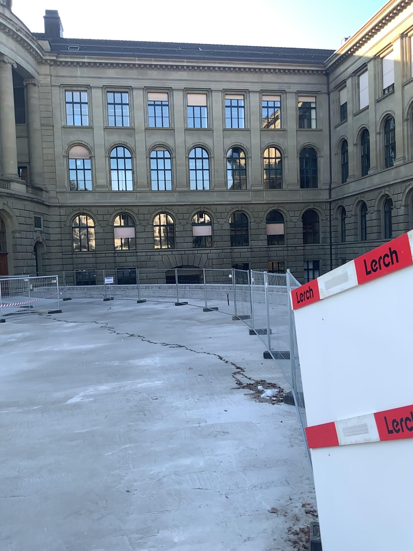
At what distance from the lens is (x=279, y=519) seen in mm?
3984

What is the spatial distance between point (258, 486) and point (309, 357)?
1919 mm

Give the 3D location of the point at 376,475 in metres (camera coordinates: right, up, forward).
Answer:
(0.93, -1.12, 2.48)

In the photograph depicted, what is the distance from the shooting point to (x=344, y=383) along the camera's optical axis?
2.82 meters

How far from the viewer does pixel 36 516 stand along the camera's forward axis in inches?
162

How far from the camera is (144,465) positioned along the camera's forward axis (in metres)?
4.98

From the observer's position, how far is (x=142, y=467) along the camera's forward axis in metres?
4.95

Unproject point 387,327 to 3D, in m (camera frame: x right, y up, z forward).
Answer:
(0.94, -0.30, 2.36)

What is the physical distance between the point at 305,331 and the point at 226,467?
2319 millimetres

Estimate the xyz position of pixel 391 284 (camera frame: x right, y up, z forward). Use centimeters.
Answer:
(94, -7, 231)

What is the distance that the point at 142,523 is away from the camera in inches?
157

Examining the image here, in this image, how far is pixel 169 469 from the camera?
4.87 meters

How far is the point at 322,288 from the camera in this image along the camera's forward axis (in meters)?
2.97

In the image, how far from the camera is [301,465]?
4898 mm
